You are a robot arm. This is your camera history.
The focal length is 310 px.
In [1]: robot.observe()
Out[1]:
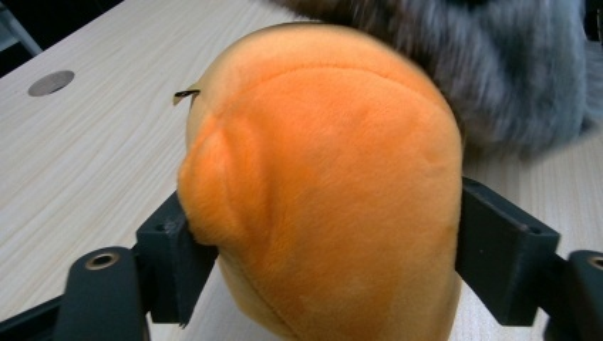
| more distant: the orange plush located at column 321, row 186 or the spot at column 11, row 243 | spot at column 11, row 243 |
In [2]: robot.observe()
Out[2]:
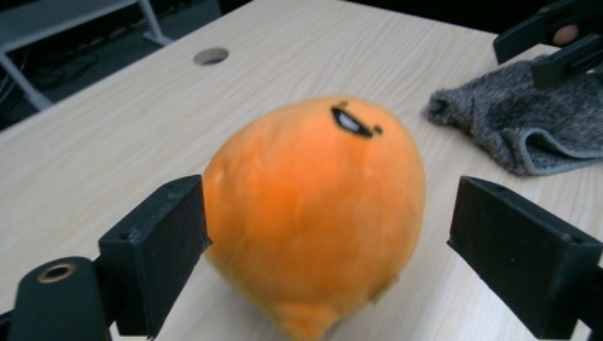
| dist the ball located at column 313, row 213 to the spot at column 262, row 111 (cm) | 23 |
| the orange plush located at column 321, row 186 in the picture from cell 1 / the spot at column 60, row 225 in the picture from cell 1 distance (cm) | 23 |
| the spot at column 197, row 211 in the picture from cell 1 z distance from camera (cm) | 7 |
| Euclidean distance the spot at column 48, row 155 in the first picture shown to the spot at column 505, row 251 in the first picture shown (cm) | 33 |
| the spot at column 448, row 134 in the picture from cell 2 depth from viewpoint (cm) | 30 |
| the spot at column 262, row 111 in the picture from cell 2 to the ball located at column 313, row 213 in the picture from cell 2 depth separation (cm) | 20 |
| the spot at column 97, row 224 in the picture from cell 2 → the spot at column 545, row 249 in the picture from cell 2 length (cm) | 30 |
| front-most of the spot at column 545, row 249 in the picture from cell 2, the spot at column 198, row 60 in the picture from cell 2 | spot at column 545, row 249 in the picture from cell 2 |
